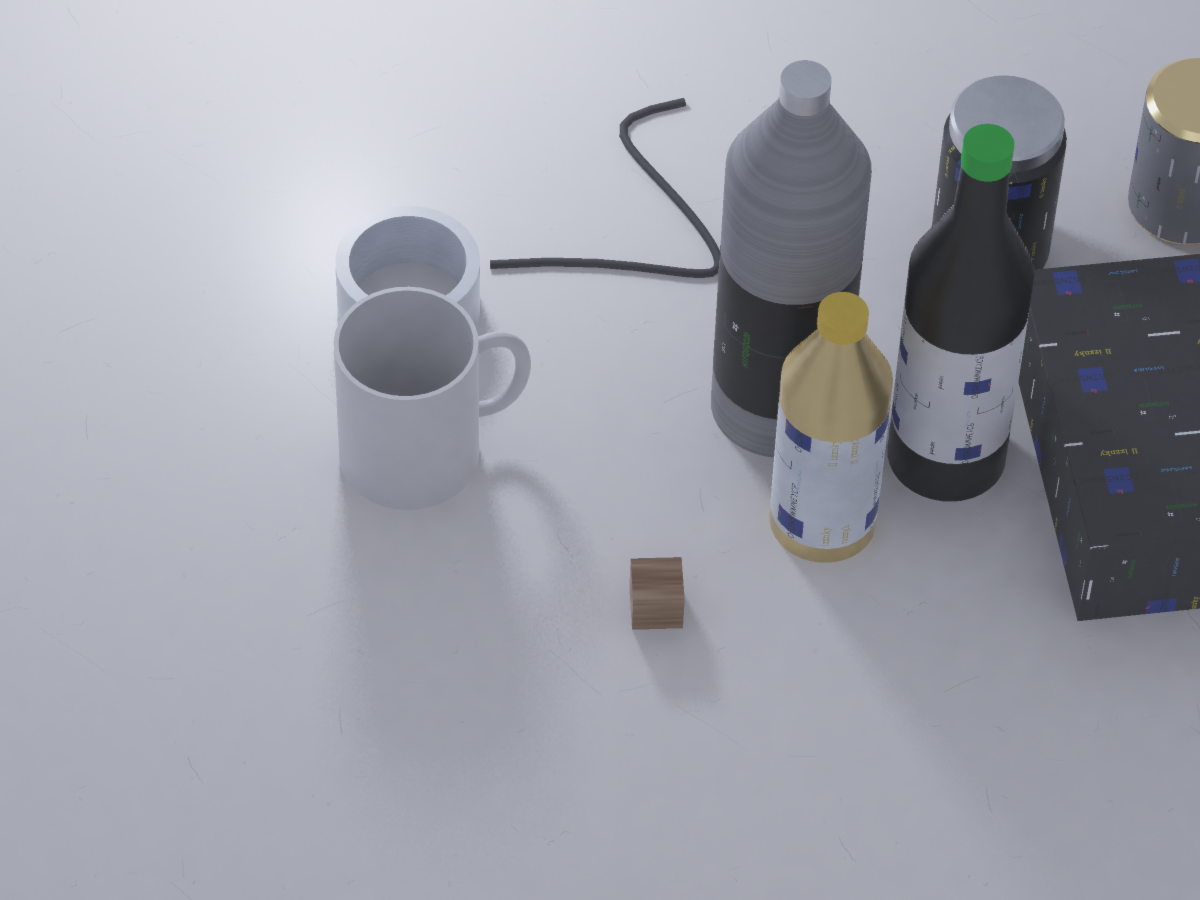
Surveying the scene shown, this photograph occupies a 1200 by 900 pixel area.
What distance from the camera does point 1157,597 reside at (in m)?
2.688

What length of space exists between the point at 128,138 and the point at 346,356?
0.993 ft

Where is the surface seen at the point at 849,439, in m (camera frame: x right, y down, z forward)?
(0.150, -0.006, 2.621)

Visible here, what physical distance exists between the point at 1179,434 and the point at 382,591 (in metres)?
0.504

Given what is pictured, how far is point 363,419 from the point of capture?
2.679m

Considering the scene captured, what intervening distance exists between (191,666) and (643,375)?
0.362 meters

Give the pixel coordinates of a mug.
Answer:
(414, 361)

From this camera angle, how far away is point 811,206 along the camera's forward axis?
101.60 inches

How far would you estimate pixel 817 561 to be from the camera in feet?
8.925

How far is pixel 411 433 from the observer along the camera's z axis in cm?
267.7

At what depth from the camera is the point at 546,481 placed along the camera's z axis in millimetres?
2755

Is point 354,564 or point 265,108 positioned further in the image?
point 265,108

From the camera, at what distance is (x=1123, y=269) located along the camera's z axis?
276.8 centimetres

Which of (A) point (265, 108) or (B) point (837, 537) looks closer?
(B) point (837, 537)

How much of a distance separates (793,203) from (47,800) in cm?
57.2

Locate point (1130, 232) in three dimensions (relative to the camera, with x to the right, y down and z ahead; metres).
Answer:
(0.353, -0.145, 2.889)

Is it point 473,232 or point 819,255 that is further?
point 473,232

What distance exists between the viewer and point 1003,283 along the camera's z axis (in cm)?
259.7
